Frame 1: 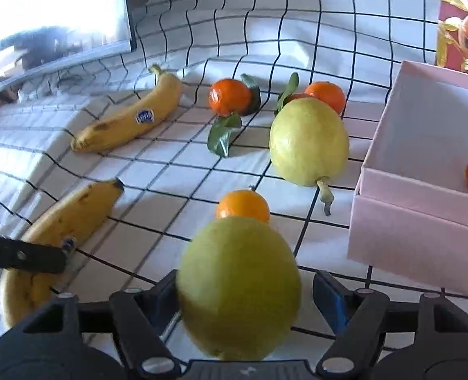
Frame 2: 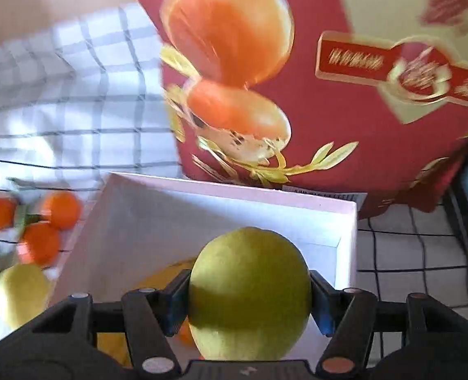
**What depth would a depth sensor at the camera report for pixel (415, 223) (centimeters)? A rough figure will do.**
26

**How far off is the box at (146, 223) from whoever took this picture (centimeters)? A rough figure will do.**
25

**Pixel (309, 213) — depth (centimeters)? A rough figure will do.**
20

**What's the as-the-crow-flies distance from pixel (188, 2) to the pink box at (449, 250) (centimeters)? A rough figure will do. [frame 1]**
47

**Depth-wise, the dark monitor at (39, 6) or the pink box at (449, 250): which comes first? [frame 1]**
pink box

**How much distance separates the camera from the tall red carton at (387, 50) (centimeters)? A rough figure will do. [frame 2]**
13

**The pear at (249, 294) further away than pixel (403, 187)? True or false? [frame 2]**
false

